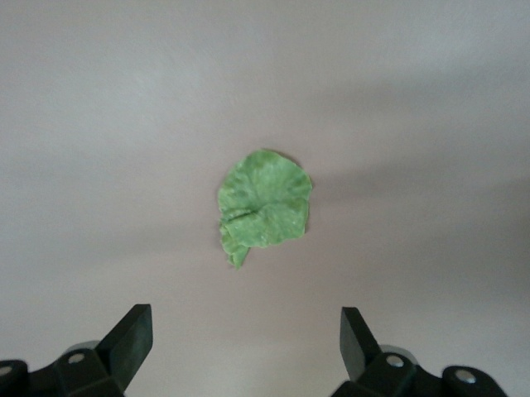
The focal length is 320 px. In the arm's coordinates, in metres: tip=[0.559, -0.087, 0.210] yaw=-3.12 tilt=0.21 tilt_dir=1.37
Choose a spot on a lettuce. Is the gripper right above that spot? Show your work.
Lettuce: pixel (265, 206)
Going straight down, the gripper lands at: (266, 204)
Offset right in the picture ≈ -0.001 m
Offset up in the picture ≈ -0.002 m
Picture right, in the arm's axes = (cos(yaw), sin(yaw)) = (cos(-3.12), sin(-3.12)) = (-1.000, -0.022)
Picture up, in the arm's axes = (-sin(yaw), cos(yaw)) = (0.022, -1.000)
Move = offset right * picture right + offset up * picture up = -0.001 * (-1.000, -0.022) + (-0.002) * (0.022, -1.000) = (0.001, 0.002) m
New position = tip + move = (0.559, -0.087) + (0.001, 0.002) = (0.560, -0.085) m
Distance to move = sqrt(0.001^2 + 0.002^2) = 0.002 m
Lined up (within 0.02 m)? 0.002 < 0.02, so yes
